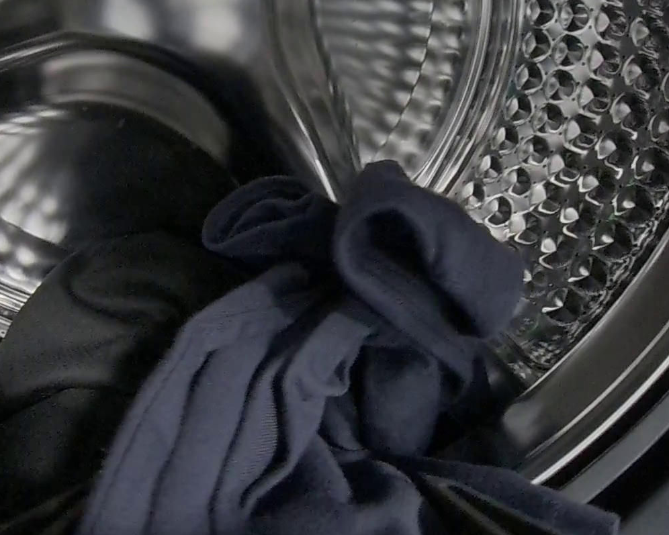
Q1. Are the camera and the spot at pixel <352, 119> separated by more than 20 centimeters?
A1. Yes.

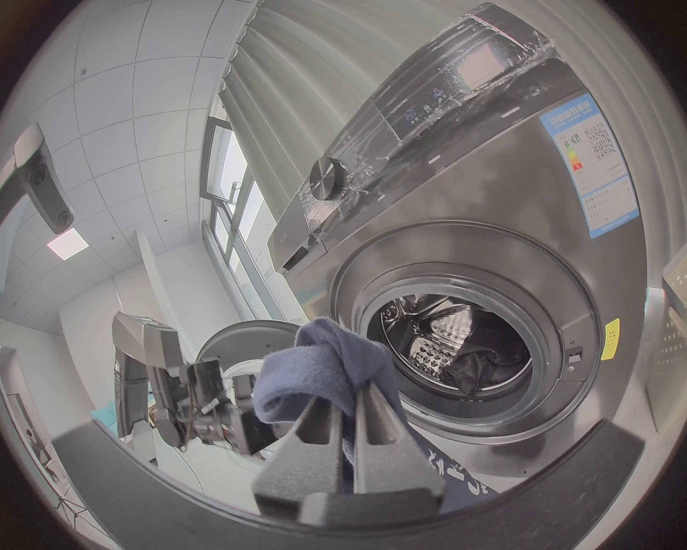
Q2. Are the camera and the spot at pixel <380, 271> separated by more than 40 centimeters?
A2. No.

